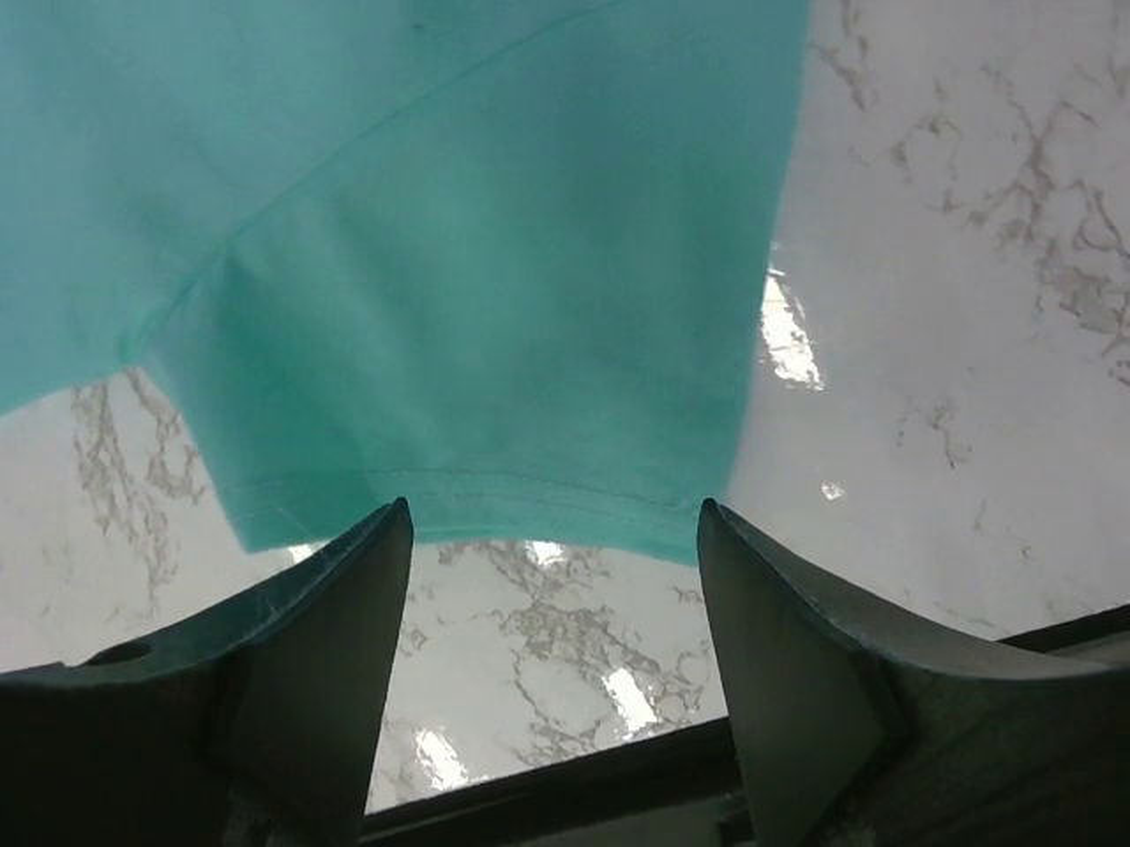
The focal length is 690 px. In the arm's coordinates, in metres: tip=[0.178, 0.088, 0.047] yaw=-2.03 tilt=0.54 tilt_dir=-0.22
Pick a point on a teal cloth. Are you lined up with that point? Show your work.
Teal cloth: at (429, 251)
Spot straight below the gripper: (574, 453)
Offset right in the image ≈ -0.036 m
Offset up in the image ≈ 0.052 m
Image right, in the arm's axes = (cos(yaw), sin(yaw)) = (cos(-2.03), sin(-2.03)) = (-0.443, -0.896)
Image up, in the arm's axes = (-sin(yaw), cos(yaw)) = (0.896, -0.443)
Move = offset right × image right + offset up × image up = -0.036 × (-0.443, -0.896) + 0.052 × (0.896, -0.443) = (0.063, 0.009) m
Target = tip + move = (0.178, 0.088) + (0.063, 0.009) = (0.241, 0.097) m
Length of the move = √(0.063² + 0.009²) = 0.064 m
Lined up (within 0.02 m)? 0.064 ≥ 0.02, so no
